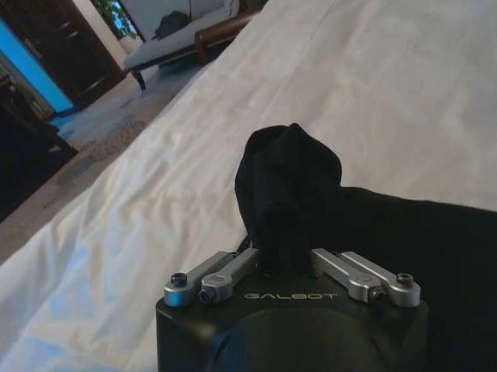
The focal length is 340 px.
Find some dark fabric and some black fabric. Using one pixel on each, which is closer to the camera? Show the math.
Dark fabric: at (176, 21), depth ~ 360.3 cm
Black fabric: at (475, 259), depth ~ 24.9 cm
Compare the depths: 24.9 < 360.3
Closer: black fabric
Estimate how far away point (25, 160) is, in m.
2.81
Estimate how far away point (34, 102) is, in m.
4.21
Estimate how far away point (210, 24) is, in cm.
308.0
